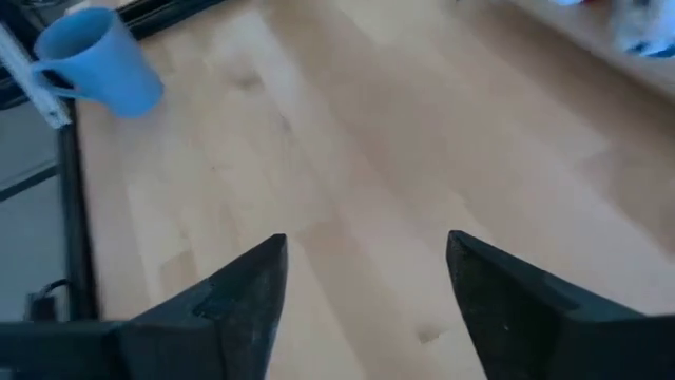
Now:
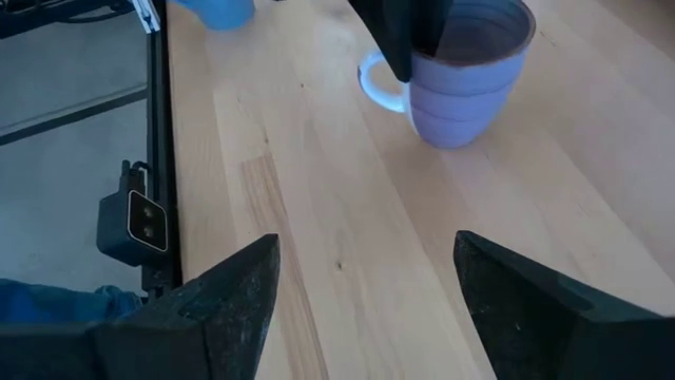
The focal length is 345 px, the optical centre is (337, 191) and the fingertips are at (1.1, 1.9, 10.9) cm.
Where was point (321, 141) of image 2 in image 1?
[238, 228]
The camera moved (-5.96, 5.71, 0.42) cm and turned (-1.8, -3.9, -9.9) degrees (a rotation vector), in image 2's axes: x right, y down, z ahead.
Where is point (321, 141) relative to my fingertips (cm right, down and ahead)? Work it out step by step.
In image 1: (238, 228)
Lens distortion: small
With the camera's turn undone = (238, 228) rotated by (1.8, 3.9, 9.9) degrees = (259, 201)
Disparity in x = 259 − 321 = -62 px
Pixels from centre = 259 − 337 = -78 px
Depth = (focal length × move right − pixels from centre × move ahead) / disparity = (345 × (-5.96) − (-78) × 0.42) / (-62) = (-2056.2 − (-32.76)) / (-62) = -2023.44 / (-62) = 32.6 cm
Right of the camera = (x − centre x) × depth / focal length = (321 − 337) × 32.6 / 345 = -1.5 cm
Down from the camera = (y − centre y) × depth / focal length = (141 − 191) × 32.6 / 345 = -4.7 cm
Offset = (right, down, depth) − fingertips = (-1.5, -4.7, 32.6) − (1.1, 1.9, 10.9) = (-2.6, -6.6, 21.7) cm
Would closing now pinch that exact spot? no
